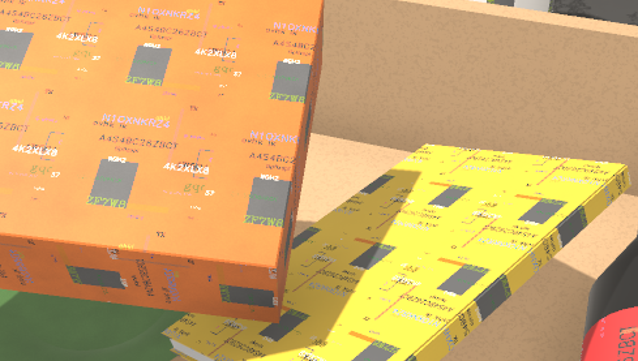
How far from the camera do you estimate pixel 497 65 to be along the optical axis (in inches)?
21.79

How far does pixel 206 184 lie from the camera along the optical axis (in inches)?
15.06

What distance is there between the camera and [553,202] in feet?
1.382

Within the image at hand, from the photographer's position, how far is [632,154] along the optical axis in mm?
562

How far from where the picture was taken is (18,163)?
0.387 meters

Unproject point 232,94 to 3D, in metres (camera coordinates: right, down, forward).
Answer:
(-0.041, -0.041, 0.411)

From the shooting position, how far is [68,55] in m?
0.423

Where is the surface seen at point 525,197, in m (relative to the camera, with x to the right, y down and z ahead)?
(0.104, 0.009, 0.436)

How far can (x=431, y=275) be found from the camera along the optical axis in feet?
1.308

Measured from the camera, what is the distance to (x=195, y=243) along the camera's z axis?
0.366 m

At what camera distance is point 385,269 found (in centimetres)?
41.8
